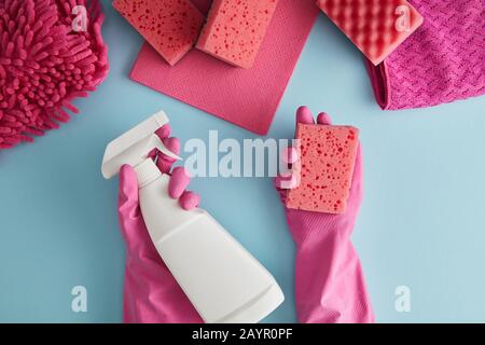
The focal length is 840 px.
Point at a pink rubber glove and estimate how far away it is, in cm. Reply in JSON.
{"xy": [327, 253], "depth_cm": 99.7}
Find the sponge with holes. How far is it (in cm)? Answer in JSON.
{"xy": [324, 167], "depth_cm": 97.1}
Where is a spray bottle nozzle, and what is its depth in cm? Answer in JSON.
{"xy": [135, 146], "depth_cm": 94.2}
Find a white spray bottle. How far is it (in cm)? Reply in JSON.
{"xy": [194, 239], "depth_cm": 94.5}
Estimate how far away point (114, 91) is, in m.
1.016
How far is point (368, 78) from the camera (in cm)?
102.8
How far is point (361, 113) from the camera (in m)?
1.028
